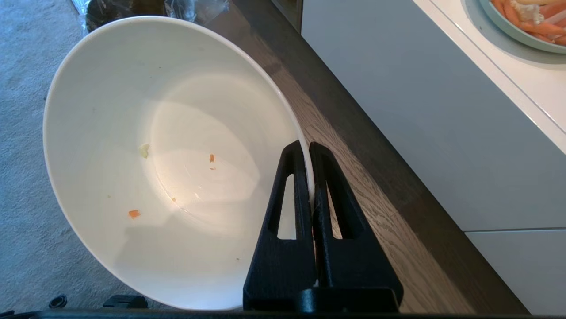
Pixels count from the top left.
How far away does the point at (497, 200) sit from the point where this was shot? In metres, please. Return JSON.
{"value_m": 0.442}
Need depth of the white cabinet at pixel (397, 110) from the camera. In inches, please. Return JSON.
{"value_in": 20.9}
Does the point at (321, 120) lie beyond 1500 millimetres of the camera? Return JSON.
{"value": false}
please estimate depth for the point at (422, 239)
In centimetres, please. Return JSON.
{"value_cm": 67.8}
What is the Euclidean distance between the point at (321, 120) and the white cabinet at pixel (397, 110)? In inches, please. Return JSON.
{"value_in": 10.0}
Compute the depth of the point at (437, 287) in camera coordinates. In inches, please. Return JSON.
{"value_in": 25.7}
